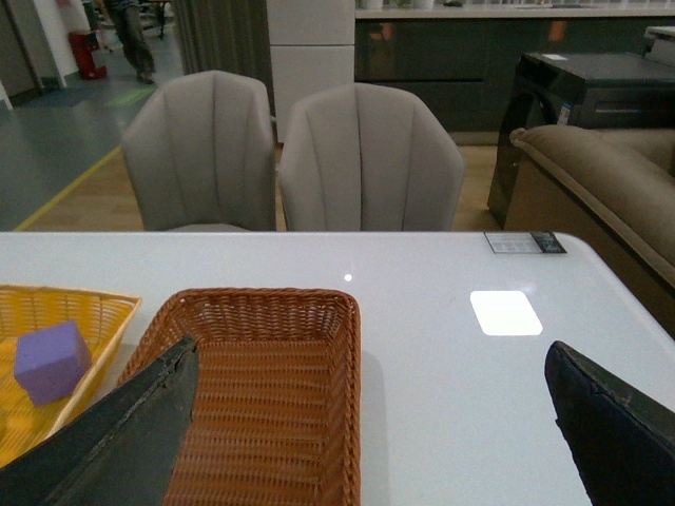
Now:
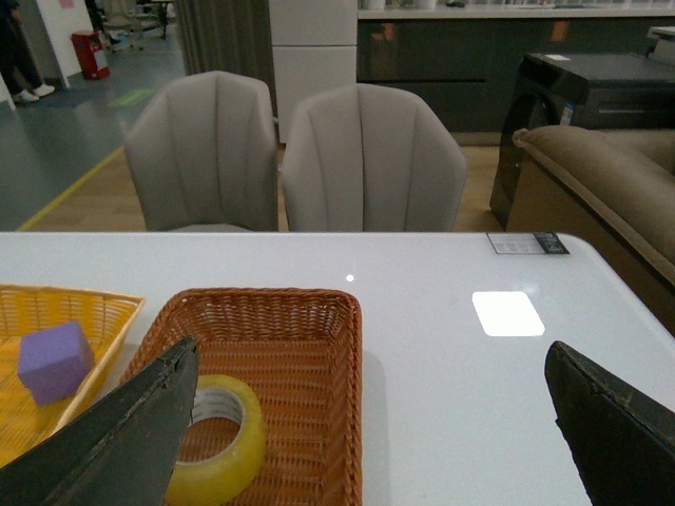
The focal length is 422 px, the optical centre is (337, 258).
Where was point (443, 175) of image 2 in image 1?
[441, 175]
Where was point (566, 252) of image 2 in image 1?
[563, 251]
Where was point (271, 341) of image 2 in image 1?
[269, 341]
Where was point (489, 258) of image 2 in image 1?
[487, 258]
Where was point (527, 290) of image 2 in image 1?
[525, 289]
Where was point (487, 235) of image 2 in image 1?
[485, 234]
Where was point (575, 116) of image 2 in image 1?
[572, 115]
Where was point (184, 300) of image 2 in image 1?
[182, 301]
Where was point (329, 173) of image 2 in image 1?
[327, 172]
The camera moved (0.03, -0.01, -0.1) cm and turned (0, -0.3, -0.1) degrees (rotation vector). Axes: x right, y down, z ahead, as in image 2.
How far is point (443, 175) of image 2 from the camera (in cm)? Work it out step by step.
Same point in image 1: (441, 175)
Lens distortion: small
With the camera's turn undone = (441, 175) rotated by (0, 0.3, 0.1) degrees = (443, 175)
Parallax in x = 443 - 443 = 0 px, too small to triangulate
Estimated depth ≈ 103.2 cm
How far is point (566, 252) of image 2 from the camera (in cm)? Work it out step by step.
Same point in image 1: (563, 251)
Lens distortion: small
With the camera's turn undone = (563, 251) rotated by (0, 0.3, 0.1) degrees = (566, 251)
Parallax in y = 251 - 252 = -1 px, too small to triangulate
Estimated depth ≈ 78.0 cm
